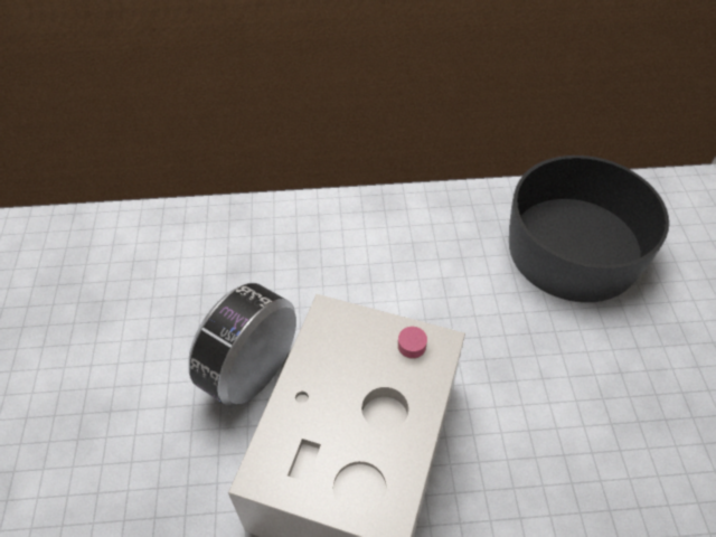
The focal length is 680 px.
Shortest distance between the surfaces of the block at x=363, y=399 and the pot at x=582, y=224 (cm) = 11.3
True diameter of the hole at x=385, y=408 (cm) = 2.9
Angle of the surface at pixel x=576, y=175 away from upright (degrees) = 5
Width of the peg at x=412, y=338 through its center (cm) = 1.9
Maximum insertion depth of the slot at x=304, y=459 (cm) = 0.8
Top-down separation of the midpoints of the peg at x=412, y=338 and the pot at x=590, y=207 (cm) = 20.8
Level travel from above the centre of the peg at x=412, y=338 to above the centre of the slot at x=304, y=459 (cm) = 10.3
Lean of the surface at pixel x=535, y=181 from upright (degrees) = 4
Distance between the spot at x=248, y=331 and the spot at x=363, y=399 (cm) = 8.8
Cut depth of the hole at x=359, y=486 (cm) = 0.5
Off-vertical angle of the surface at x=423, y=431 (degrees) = 90
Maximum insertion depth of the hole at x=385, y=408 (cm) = 1.4
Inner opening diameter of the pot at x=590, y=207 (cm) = 11.7
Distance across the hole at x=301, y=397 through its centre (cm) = 0.9
